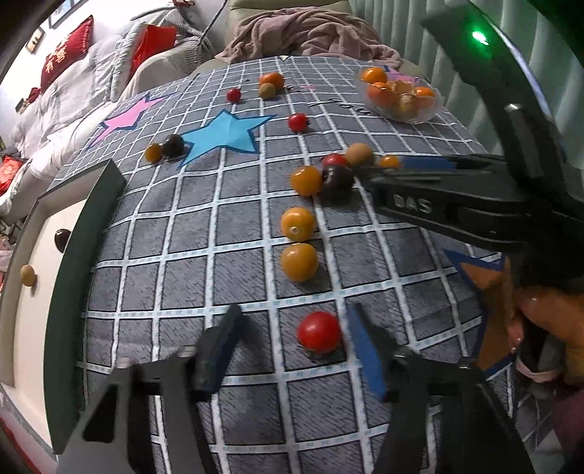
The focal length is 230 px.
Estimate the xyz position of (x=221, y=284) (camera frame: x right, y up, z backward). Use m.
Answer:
(-0.044, -0.029, -0.135)

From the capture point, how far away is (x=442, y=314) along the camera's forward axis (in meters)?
0.116

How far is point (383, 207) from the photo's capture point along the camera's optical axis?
10.6 centimetres

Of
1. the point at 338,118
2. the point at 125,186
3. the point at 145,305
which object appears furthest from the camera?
the point at 338,118

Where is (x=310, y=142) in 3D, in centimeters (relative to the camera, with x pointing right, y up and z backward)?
(1.8, 9.4, -21.3)

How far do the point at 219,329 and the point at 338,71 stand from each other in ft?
1.637

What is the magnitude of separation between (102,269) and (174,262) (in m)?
0.078

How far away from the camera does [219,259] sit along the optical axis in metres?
0.145

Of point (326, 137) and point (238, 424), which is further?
point (326, 137)

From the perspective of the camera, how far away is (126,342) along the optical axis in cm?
11.1

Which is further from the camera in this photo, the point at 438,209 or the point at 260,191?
the point at 260,191

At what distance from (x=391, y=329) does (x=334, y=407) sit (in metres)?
0.055

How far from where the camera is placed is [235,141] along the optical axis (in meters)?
0.221

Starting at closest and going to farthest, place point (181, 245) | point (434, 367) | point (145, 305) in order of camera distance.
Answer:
point (434, 367)
point (145, 305)
point (181, 245)

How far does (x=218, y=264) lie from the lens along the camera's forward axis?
0.143 meters

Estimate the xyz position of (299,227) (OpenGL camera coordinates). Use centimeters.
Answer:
(0.5, 0.5, -13.8)

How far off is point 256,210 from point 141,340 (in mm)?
125

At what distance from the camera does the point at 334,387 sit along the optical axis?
99 mm

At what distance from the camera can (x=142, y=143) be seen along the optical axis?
0.825 feet

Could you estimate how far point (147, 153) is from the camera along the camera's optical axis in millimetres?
206

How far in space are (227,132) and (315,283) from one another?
20.0 cm

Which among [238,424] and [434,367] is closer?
[434,367]

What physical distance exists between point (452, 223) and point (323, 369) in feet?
0.310
